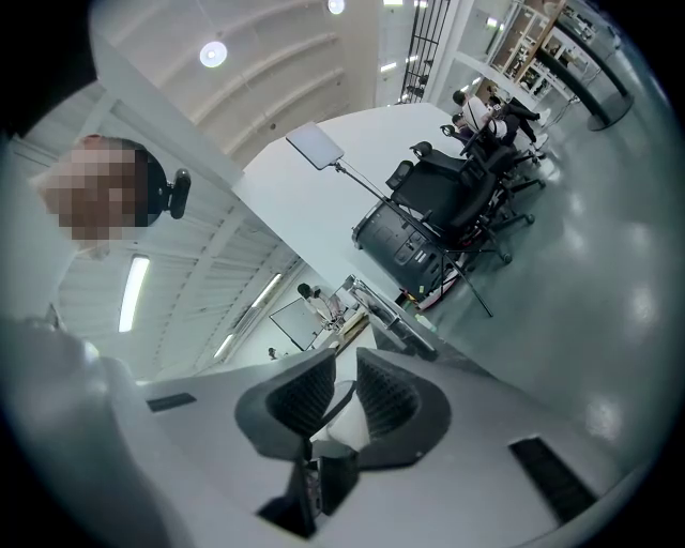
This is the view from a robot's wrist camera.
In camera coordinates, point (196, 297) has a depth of 2.5 metres.
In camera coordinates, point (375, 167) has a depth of 2.2 metres.
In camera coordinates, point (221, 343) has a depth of 4.2 metres.
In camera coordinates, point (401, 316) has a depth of 0.4 metres.
